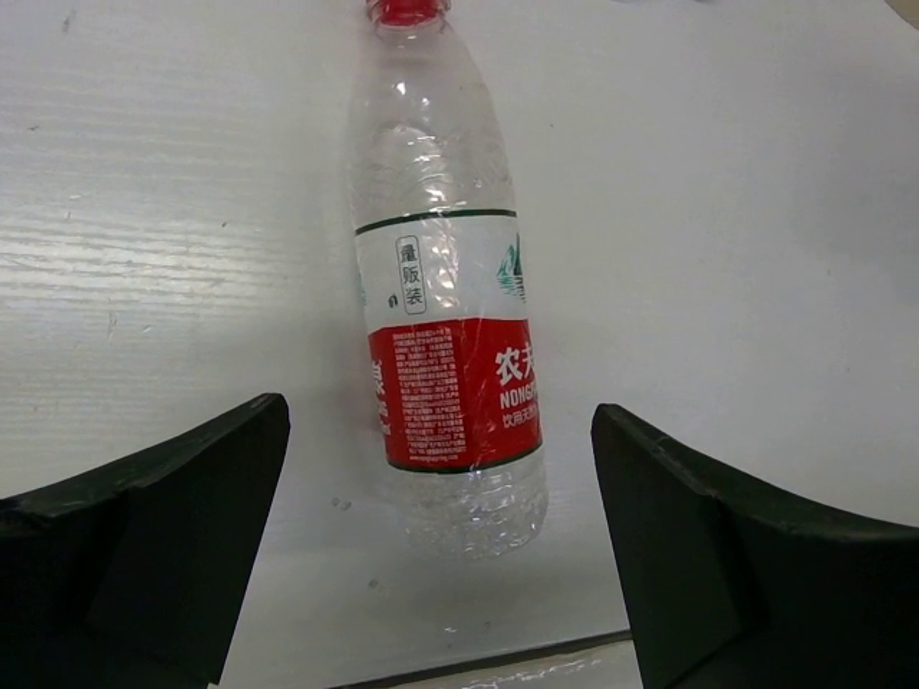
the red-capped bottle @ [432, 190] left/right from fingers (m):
left: 0.004
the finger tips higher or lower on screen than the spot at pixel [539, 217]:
lower
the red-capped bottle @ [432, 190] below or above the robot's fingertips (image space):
above
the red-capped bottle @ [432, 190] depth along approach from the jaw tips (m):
0.081
